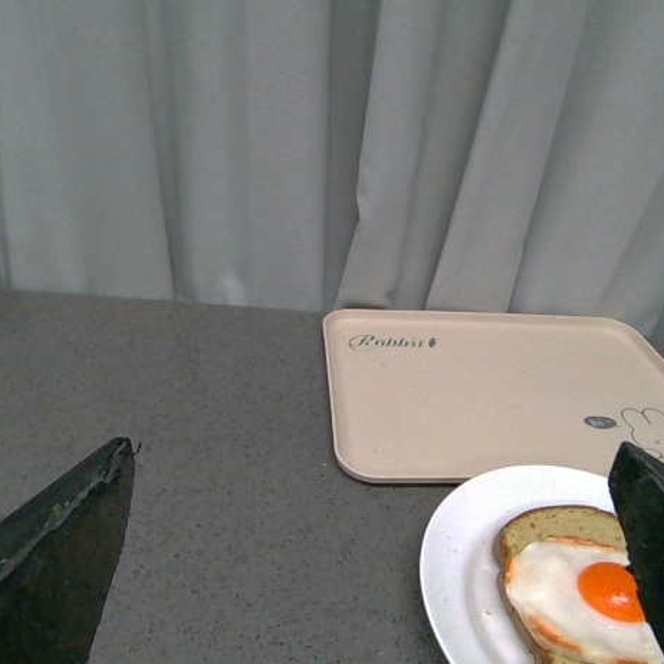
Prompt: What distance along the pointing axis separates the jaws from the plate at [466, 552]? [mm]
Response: Looks like 193 millimeters.

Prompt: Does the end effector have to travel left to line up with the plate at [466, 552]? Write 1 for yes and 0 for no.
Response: 0

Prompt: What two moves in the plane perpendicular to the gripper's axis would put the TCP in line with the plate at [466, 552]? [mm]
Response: Shift 95 millimeters to the right and 248 millimeters down.

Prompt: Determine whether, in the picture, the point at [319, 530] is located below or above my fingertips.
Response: In the picture, the point at [319, 530] is below the fingertips.

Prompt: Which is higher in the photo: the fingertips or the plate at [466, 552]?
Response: In the photo, the fingertips appear higher than the plate at [466, 552].

